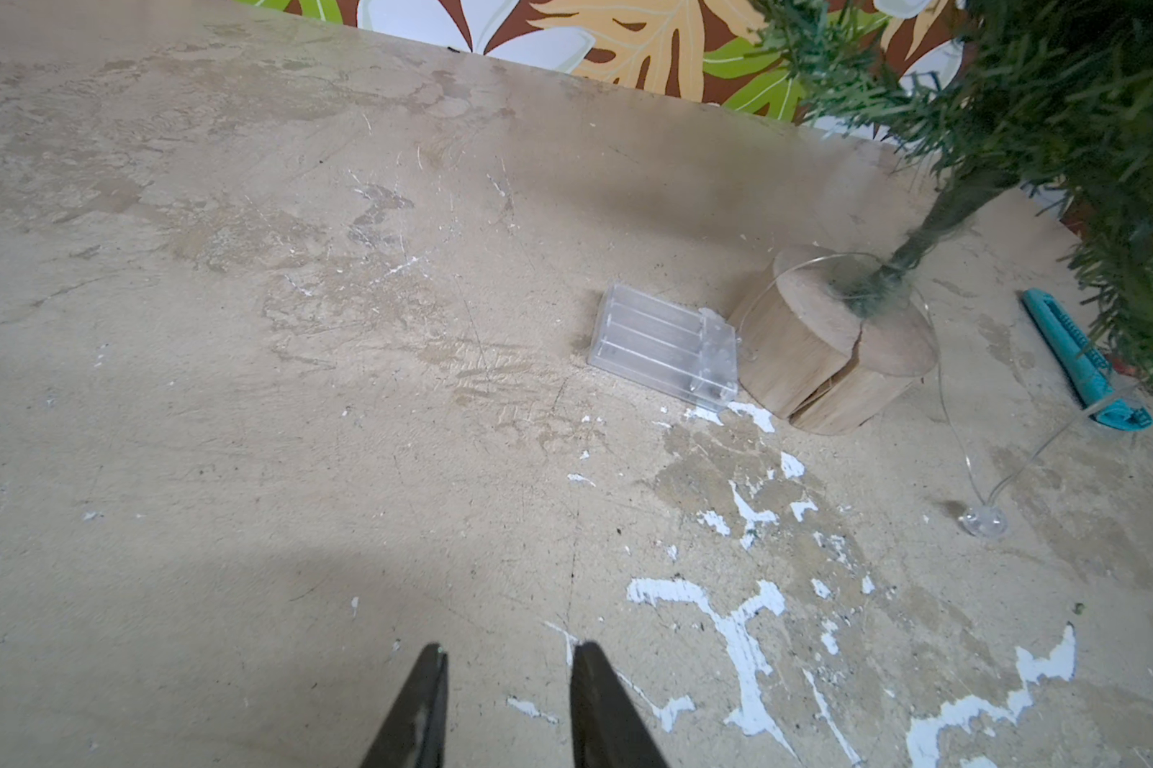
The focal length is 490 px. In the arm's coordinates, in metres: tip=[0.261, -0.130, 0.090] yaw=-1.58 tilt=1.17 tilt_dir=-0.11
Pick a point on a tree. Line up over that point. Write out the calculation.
Tree: pixel (1072, 105)
Where the gripper would land: (453, 732)
Error right in the picture ~ 0.176 m
Error up in the picture ~ 0.153 m
Picture right, in the arm's axes = (cos(yaw), sin(yaw)) = (cos(-1.58), sin(-1.58)) = (-0.009, -1.000)
Picture up, in the arm's axes = (-sin(yaw), cos(yaw)) = (1.000, -0.009)
Move = error right * picture right + error up * picture up = 0.176 * (-0.009, -1.000) + 0.153 * (1.000, -0.009) = (0.151, -0.177) m
Target = tip + move = (0.261, -0.130) + (0.151, -0.177) = (0.412, -0.307) m
Distance to move = sqrt(0.151**2 + (-0.177)**2) = 0.233 m
Already lined up (within 0.02 m)? 0.233 >= 0.02, so no
